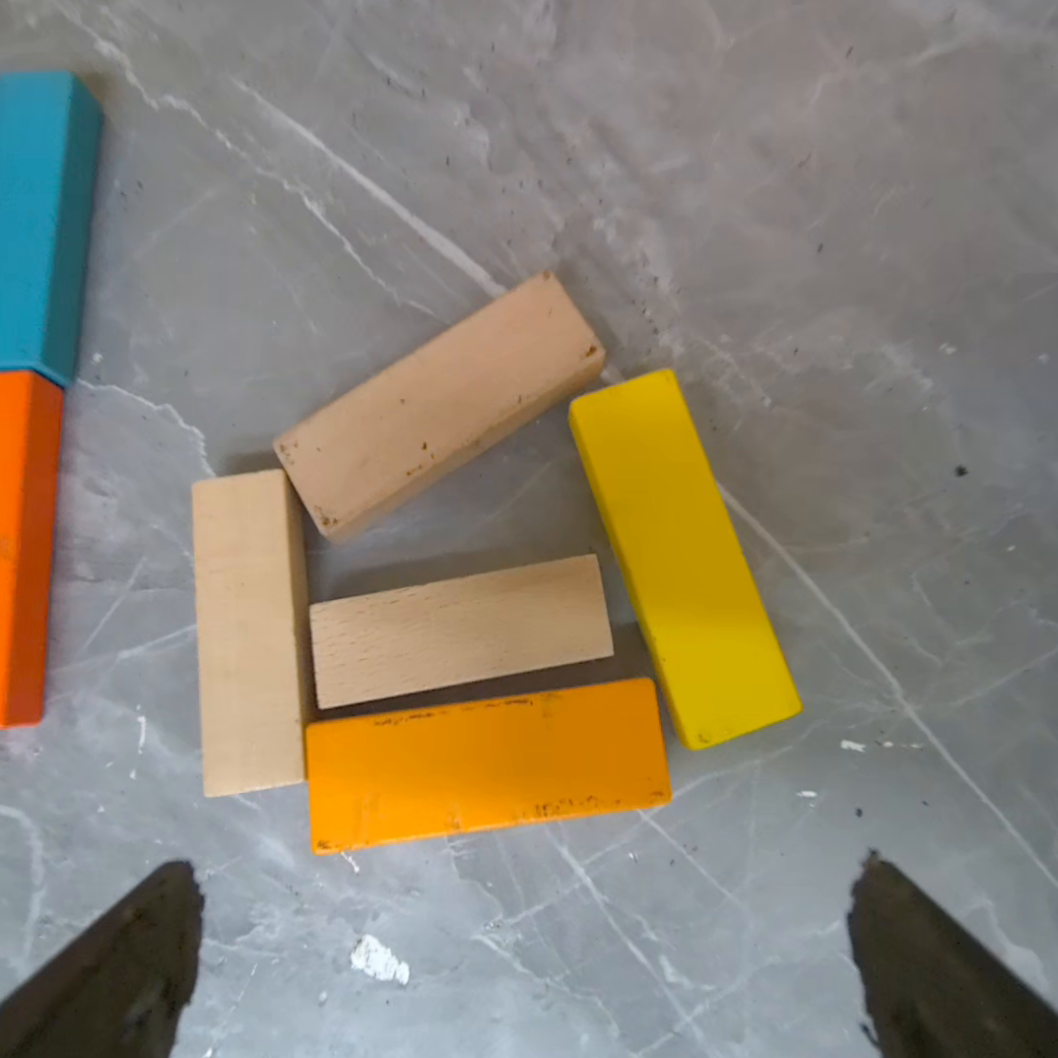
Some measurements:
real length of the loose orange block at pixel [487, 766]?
I'd say 8.9 centimetres.
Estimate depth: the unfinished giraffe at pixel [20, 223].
Approximately 19.5 centimetres.
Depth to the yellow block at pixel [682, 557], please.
About 17.8 centimetres from the camera.
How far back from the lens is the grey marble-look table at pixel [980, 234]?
Depth: 21.7 centimetres.
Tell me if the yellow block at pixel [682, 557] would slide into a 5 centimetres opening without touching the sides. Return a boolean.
true
